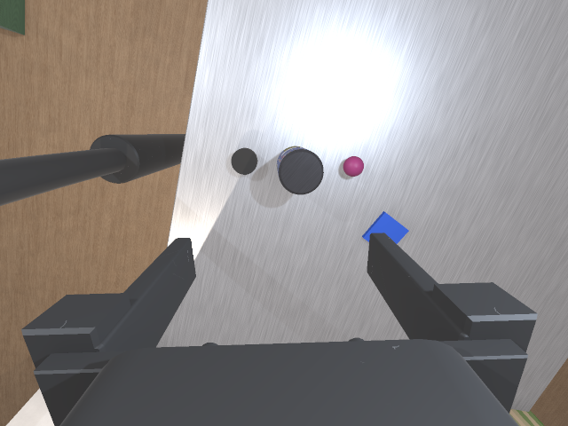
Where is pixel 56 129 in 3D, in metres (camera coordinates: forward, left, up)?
(1.337, 1.170, 0.431)

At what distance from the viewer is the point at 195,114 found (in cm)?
48.6

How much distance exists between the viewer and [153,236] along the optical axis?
5.037 feet

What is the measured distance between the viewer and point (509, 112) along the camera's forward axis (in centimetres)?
51.6

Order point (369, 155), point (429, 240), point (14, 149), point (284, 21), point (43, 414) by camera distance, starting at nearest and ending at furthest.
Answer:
point (284, 21)
point (369, 155)
point (429, 240)
point (43, 414)
point (14, 149)

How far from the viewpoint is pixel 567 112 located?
52.2 cm

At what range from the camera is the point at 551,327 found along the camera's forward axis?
684 mm

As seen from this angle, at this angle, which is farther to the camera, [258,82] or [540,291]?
[540,291]

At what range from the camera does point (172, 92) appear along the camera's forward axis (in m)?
1.317

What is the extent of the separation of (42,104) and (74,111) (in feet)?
0.491

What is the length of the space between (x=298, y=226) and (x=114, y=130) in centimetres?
129.5

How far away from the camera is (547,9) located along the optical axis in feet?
1.531

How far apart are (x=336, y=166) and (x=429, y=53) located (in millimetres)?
260

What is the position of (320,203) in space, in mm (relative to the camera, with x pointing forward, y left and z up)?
(550, -78, 20)

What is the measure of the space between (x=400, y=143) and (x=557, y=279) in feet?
1.793

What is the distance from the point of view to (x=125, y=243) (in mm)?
1538

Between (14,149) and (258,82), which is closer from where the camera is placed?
(258,82)
